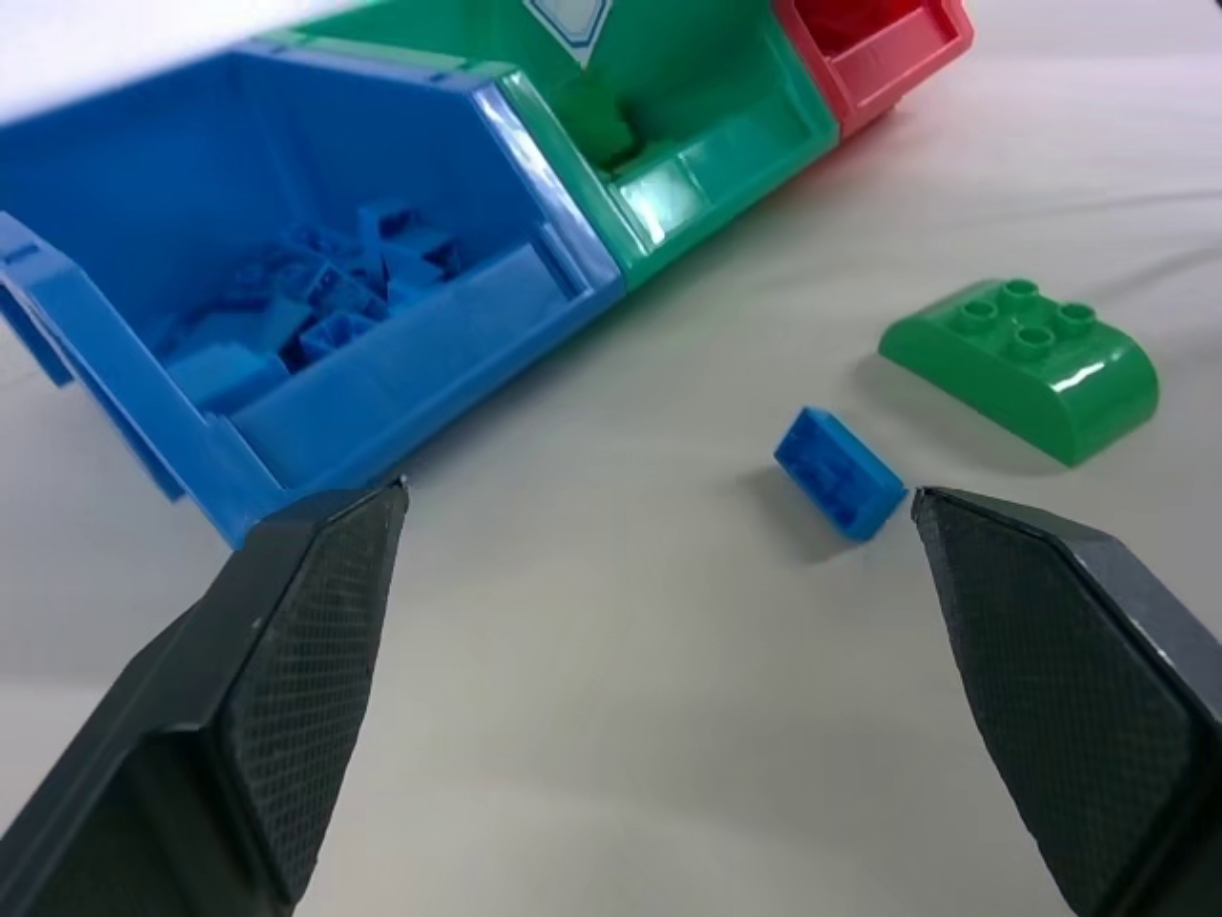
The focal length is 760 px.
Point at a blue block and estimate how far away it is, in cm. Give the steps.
Pixel: (841, 470)
Edges: (791, 426), (885, 521)
Size in the image = sqrt((885 - 791)**2 + (521 - 426)**2) = 134 px
True size ~ 3.1 cm
Distance = focal length * true size / size in the image = 760 * 3.1 / 134 = 17.6 cm
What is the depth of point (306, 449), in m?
0.163
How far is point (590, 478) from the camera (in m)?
0.194
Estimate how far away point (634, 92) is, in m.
0.303
